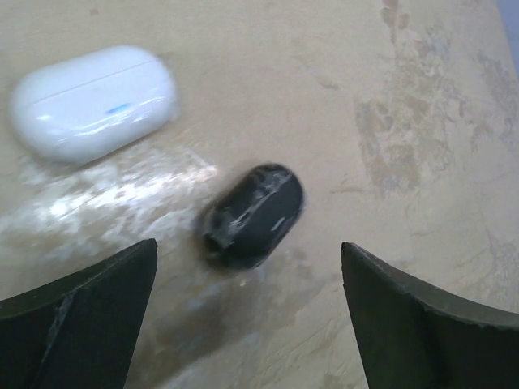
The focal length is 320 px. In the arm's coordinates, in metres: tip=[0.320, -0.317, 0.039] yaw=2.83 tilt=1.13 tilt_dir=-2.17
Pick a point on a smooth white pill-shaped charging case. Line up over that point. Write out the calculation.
Smooth white pill-shaped charging case: at (94, 100)
Going straight down, the gripper lands at: (242, 249)
Offset right in the picture: about -0.070 m
Offset up in the picture: about 0.056 m
Picture right, in the arm's axes = (cos(yaw), sin(yaw)) = (cos(2.83), sin(2.83)) = (-0.952, 0.307)
Picture up, in the arm's axes = (-sin(yaw), cos(yaw)) = (-0.307, -0.952)
Move = offset right * picture right + offset up * picture up = -0.070 * (-0.952, 0.307) + 0.056 * (-0.307, -0.952) = (0.049, -0.075) m
Target = tip + move = (0.320, -0.317) + (0.049, -0.075) = (0.369, -0.392) m
Length of the move = sqrt(0.049^2 + (-0.075)^2) = 0.090 m
Lined up to begin with (within 0.02 m)? 0.090 >= 0.02, so no
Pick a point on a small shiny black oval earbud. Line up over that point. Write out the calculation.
Small shiny black oval earbud: at (252, 215)
Going straight down, the gripper lands at: (242, 249)
Offset right in the picture: about 0.005 m
Offset up in the picture: about 0.017 m
Picture right, in the arm's axes = (cos(yaw), sin(yaw)) = (cos(2.83), sin(2.83)) = (-0.952, 0.307)
Picture up, in the arm's axes = (-sin(yaw), cos(yaw)) = (-0.307, -0.952)
Move = offset right * picture right + offset up * picture up = 0.005 * (-0.952, 0.307) + 0.017 * (-0.307, -0.952) = (-0.010, -0.015) m
Target = tip + move = (0.320, -0.317) + (-0.010, -0.015) = (0.310, -0.332) m
Length of the move = sqrt((-0.010)^2 + (-0.015)^2) = 0.018 m
Lined up to begin with (within 0.02 m)? 0.018 < 0.02, so yes
